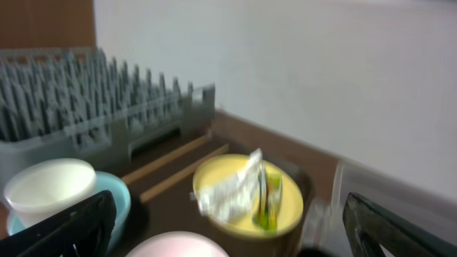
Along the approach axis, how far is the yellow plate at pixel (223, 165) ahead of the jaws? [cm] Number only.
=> 30.9
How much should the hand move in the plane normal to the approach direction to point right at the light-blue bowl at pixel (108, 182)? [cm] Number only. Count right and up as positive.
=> -16.5, -13.2
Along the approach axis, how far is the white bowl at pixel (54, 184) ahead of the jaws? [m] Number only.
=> 0.124
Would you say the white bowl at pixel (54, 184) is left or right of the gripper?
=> left
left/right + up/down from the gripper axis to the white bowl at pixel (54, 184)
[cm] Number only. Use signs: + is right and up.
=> -18.4, -8.6
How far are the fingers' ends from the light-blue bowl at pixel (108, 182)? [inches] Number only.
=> 11.1
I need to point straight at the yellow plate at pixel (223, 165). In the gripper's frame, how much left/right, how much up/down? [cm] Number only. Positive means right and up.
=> -0.8, -18.3
